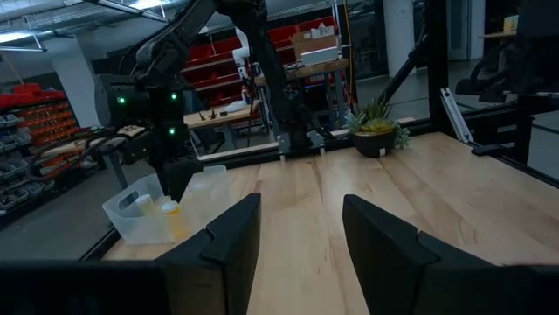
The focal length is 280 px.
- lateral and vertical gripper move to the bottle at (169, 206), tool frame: 195 millimetres to the left / 175 millimetres down
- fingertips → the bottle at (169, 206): 409 millimetres
